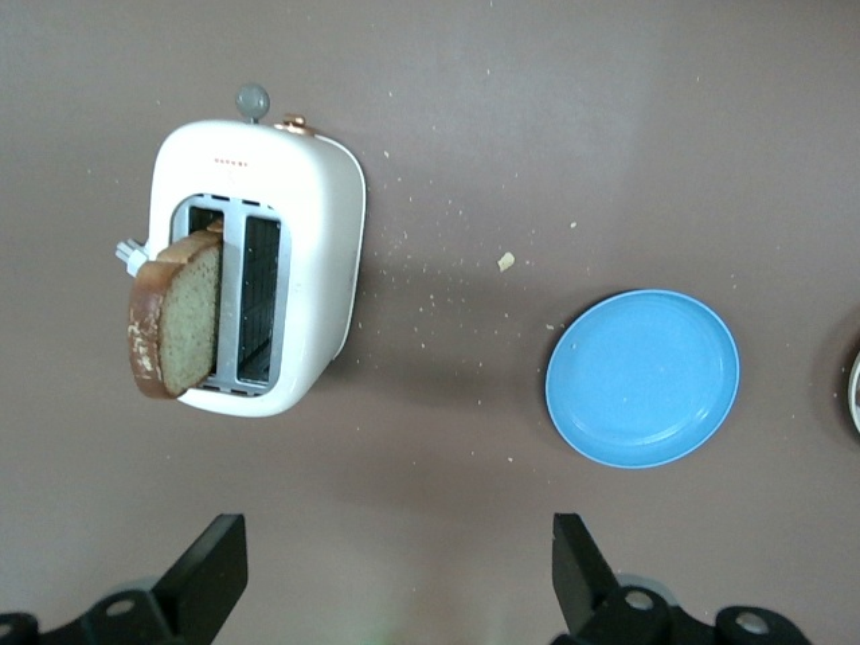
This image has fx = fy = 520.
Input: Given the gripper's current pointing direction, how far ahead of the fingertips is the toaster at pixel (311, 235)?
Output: 21.4 centimeters
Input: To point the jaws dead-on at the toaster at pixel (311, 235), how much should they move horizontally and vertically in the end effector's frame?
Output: 7.7 centimeters left, 10.9 centimeters up
